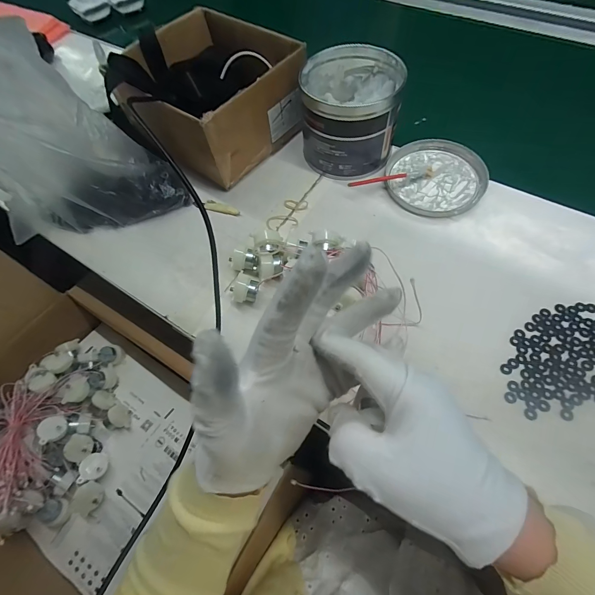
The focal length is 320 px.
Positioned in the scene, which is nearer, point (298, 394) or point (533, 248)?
point (298, 394)

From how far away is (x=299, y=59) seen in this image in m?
0.415

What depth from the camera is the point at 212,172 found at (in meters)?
0.440

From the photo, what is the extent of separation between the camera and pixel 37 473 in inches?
15.92

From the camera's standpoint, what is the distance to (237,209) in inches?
17.06

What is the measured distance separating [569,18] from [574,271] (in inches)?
22.51

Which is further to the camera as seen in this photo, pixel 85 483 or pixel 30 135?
pixel 85 483

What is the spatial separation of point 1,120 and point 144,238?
0.172 meters

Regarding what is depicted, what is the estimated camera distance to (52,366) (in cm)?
47.1

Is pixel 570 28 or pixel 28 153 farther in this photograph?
pixel 570 28

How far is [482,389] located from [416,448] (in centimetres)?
18.6

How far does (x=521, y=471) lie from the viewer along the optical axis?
26.1 centimetres

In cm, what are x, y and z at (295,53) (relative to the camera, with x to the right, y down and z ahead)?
(-0.1, -30.4, 40.6)

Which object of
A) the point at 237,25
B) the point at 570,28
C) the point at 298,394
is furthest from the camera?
the point at 570,28

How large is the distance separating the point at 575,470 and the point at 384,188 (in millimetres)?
362

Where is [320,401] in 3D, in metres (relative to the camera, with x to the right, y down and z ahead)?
(0.017, 0.071, 0.215)

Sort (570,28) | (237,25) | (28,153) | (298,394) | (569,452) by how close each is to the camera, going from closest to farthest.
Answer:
(298,394) → (569,452) → (28,153) → (237,25) → (570,28)

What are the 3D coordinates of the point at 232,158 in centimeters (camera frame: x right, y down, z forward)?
(-8.4, -18.3, 42.5)

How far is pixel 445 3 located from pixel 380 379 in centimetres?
83.0

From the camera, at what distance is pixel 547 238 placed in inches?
14.49

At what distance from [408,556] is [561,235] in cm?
40.6

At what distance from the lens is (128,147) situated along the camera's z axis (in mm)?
406

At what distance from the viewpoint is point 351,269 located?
0.561ft
